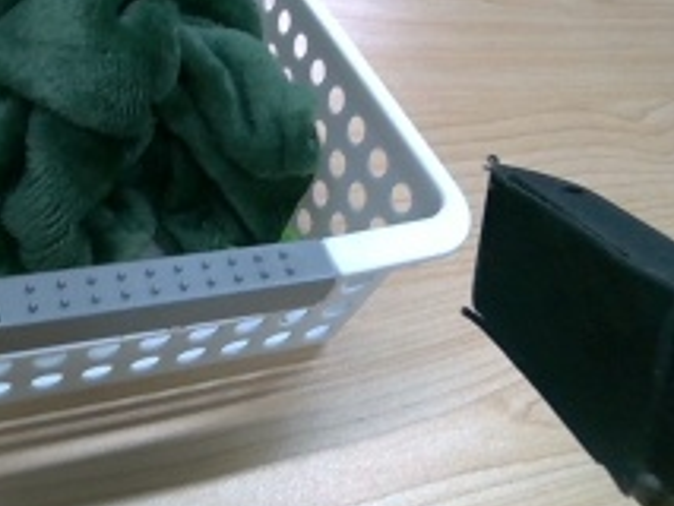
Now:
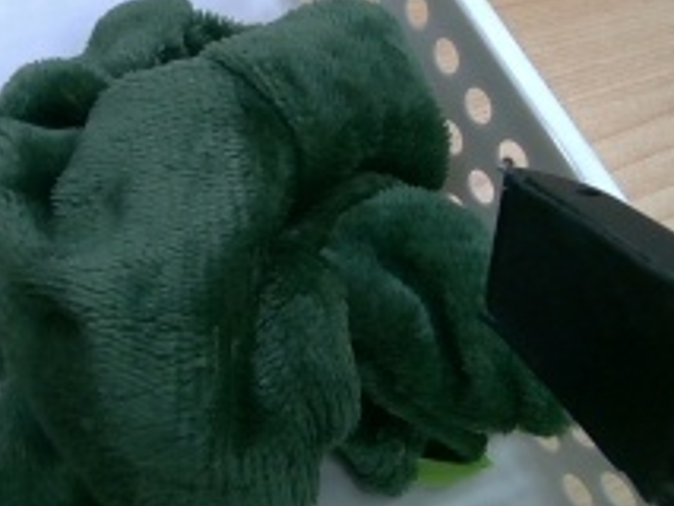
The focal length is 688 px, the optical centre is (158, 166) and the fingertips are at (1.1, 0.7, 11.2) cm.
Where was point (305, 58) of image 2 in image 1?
out of view
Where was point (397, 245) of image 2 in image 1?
[219, 47]
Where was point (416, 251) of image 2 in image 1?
[229, 52]
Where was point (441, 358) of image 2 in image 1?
[239, 110]
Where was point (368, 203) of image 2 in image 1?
[206, 29]
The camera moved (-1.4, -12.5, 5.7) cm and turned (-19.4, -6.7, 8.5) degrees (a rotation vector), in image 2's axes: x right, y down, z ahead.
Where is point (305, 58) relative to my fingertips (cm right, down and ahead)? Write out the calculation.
Same point in image 1: out of view, so can't triangulate
Estimated depth ≈ 11.9 cm
Right of the camera = (x - centre x) * depth / focal length = (305 - 158) * 11.9 / 688 = 2.5 cm
Down from the camera = (y - centre y) * depth / focal length = (58 - 166) * 11.9 / 688 = -1.9 cm
From the fingertips = (right, down, depth) - fingertips = (2.5, -1.9, 11.9) - (1.1, 0.7, 11.2) = (1.4, -2.6, 0.7) cm
Between the fingers? no
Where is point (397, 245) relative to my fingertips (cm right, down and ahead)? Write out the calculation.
Same point in image 1: (219, 47)
Lens distortion: small
Corrected for the turn = (219, 47) rotated by (19.4, 6.7, -8.5) degrees = (275, -239)
Disparity in y = -239 - 245 = -484 px
Pixels from centre = -239 - 166 = -405 px
Depth = (focal length * move down - pixels from centre * move ahead) / disparity = (688 * (-12.5) - (-405) * 5.7) / (-484) = (-8600 - (-2308.5)) / (-484) = -6291.5 / (-484) = 13.0 cm
Right of the camera = (x - centre x) * depth / focal length = (397 - 158) * 13.0 / 688 = 4.5 cm
Down from the camera = (y - centre y) * depth / focal length = (245 - 166) * 13.0 / 688 = 1.5 cm
From the fingertips = (right, down, depth) - fingertips = (4.5, 1.5, 13.0) - (1.1, 0.7, 11.2) = (3.4, 0.8, 1.8) cm
Between the fingers? maybe
